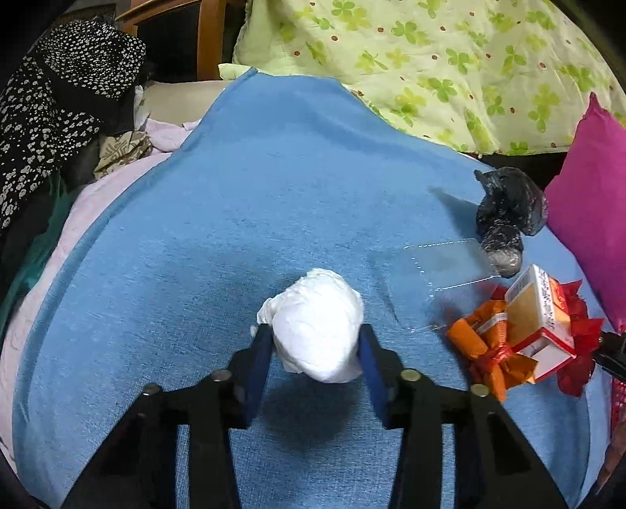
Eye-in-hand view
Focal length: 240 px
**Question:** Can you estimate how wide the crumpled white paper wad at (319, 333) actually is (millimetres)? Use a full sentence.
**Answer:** In reality, the crumpled white paper wad at (319, 333) is 48 mm wide.

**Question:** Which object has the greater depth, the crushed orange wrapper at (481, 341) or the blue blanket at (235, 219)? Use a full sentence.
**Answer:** Looking at the crushed orange wrapper at (481, 341) and the blue blanket at (235, 219), the one further back is the blue blanket.

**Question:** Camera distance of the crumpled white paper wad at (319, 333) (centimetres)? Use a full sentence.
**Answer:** The crumpled white paper wad at (319, 333) is at a depth of 10.3 cm.

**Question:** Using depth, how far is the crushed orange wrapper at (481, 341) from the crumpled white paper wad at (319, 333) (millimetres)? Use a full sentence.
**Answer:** A straight line from the crushed orange wrapper at (481, 341) to the crumpled white paper wad at (319, 333) would be 115 mm long.

